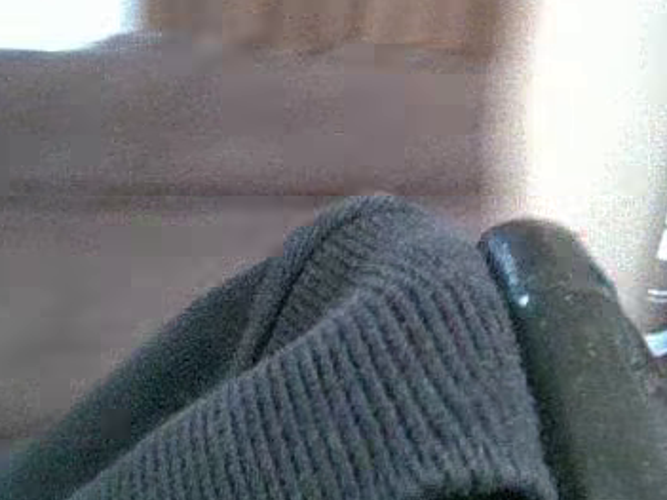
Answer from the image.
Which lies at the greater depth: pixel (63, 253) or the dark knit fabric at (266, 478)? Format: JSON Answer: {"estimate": "pixel (63, 253)"}
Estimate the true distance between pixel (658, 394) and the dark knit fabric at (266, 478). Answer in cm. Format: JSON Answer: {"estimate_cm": 3.4}
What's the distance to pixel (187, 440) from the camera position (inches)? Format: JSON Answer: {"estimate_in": 2.6}
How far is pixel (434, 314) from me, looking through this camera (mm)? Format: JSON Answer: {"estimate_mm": 65}
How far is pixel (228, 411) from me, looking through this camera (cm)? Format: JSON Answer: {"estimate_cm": 6.5}
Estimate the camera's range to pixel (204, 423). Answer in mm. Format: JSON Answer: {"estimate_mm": 66}
